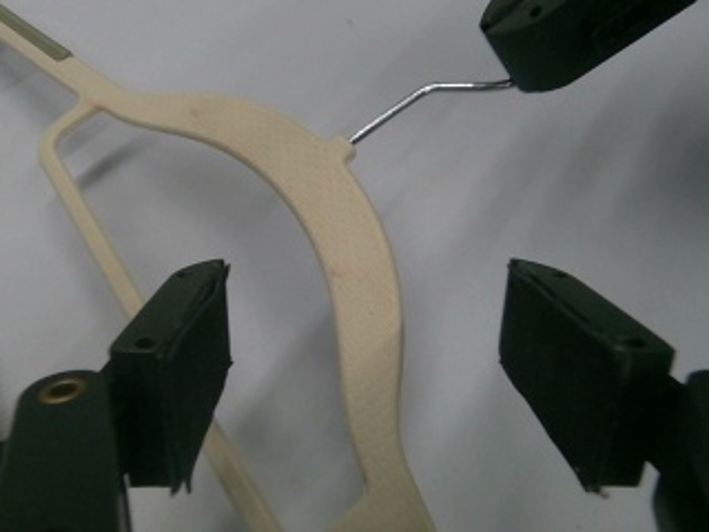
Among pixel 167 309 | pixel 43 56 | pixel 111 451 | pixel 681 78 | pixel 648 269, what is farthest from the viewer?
pixel 681 78

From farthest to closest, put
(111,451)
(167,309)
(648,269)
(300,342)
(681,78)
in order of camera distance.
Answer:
1. (681,78)
2. (648,269)
3. (300,342)
4. (167,309)
5. (111,451)

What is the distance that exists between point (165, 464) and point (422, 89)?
0.579 feet

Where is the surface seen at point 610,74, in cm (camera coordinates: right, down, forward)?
(10.9, -8.2, 21.3)

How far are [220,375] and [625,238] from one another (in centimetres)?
14.6

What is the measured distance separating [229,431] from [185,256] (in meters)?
0.058

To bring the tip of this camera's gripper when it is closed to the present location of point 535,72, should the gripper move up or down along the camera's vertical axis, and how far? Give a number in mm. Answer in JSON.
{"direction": "up", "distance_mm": 54}

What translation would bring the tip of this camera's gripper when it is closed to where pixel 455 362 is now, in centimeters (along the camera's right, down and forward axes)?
(2.8, 2.2, 2.9)

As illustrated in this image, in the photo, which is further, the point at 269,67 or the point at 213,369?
the point at 269,67

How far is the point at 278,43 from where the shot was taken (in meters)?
0.209

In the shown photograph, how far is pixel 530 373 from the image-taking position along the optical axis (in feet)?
0.297

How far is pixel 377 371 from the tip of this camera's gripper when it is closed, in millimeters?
27

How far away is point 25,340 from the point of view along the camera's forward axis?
133 mm

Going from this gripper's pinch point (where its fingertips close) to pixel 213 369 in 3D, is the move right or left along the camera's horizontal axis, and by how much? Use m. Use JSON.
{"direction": "left", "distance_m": 0.026}

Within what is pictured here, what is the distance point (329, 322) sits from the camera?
14.4cm

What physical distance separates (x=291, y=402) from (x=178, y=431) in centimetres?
6.6

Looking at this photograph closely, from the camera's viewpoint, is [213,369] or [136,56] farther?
[136,56]

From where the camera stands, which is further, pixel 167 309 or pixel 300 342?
pixel 300 342

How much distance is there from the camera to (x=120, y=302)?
0.462ft

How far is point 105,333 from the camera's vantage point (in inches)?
5.37

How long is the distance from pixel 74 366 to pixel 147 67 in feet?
0.430

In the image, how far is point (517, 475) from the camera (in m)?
0.128

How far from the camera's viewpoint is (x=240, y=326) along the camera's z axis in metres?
0.142

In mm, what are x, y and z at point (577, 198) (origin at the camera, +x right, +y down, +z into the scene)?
(79, -24, 177)

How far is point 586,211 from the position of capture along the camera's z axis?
174 millimetres

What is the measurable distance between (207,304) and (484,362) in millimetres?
92

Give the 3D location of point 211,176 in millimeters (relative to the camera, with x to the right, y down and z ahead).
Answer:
(-52, -32, 169)
